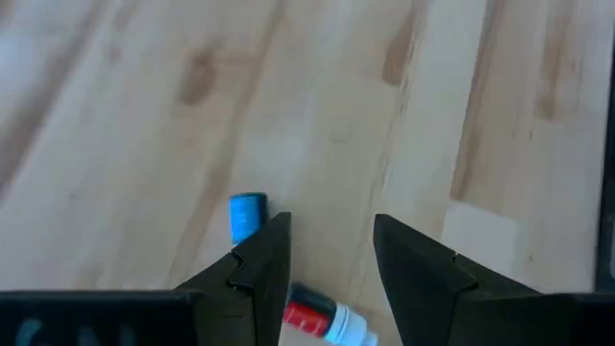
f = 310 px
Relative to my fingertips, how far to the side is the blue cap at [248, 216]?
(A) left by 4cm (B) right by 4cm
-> (A)
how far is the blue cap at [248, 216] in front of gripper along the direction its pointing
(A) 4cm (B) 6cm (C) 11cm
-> (A)
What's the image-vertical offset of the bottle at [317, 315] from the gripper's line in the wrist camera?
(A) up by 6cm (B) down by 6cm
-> (B)
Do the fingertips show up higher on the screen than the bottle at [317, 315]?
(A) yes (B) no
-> (A)
